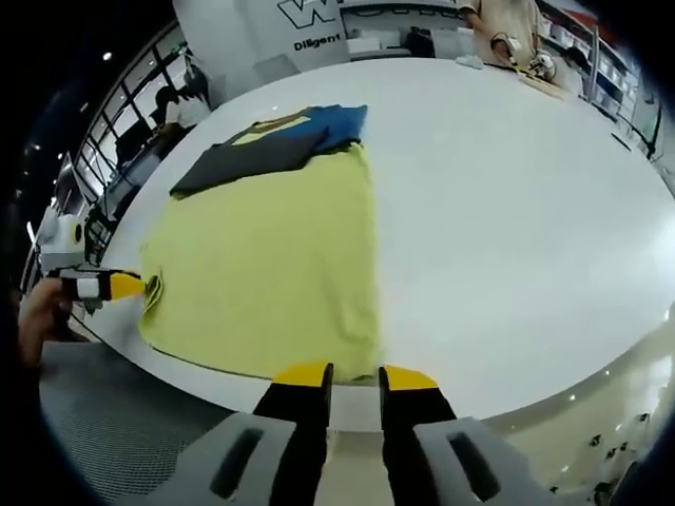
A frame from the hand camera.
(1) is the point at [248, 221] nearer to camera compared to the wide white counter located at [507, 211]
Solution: no
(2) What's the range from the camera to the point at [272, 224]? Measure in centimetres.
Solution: around 19.8 centimetres
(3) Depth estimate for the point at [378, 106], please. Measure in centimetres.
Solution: around 30.4 centimetres
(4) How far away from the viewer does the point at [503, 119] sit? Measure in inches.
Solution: around 9.5 inches
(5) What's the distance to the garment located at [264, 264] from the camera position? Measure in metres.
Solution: around 0.175 metres
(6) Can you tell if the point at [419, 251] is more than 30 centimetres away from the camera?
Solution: no
